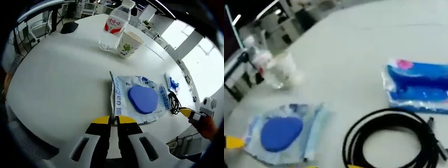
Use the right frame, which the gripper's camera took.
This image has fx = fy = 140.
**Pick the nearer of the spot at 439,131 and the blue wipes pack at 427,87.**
the spot at 439,131

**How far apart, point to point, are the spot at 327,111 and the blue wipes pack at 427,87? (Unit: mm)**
167 mm

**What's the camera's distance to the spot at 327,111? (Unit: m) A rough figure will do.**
0.23 m

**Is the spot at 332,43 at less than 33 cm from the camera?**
no

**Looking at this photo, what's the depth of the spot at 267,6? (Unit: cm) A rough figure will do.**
372 cm

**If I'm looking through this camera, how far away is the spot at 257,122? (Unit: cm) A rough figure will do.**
29 cm

